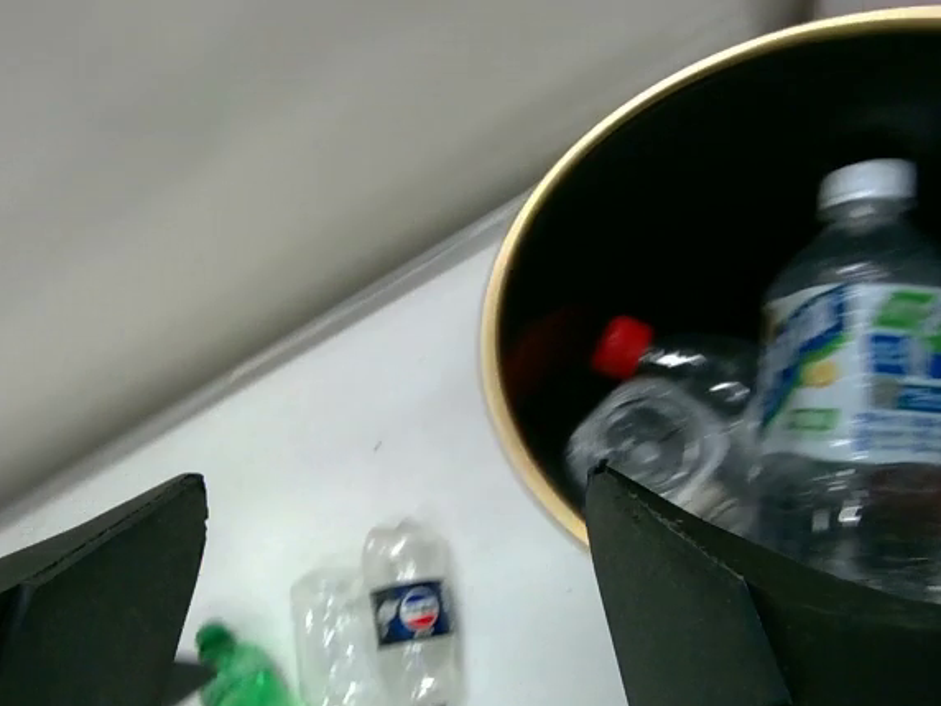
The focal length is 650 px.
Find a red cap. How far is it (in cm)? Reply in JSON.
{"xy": [624, 341], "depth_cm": 32.6}
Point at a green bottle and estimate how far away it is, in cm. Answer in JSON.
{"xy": [247, 700], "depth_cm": 49.5}
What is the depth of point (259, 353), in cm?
75.0
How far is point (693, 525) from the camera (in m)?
0.10
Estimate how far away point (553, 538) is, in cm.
48.2
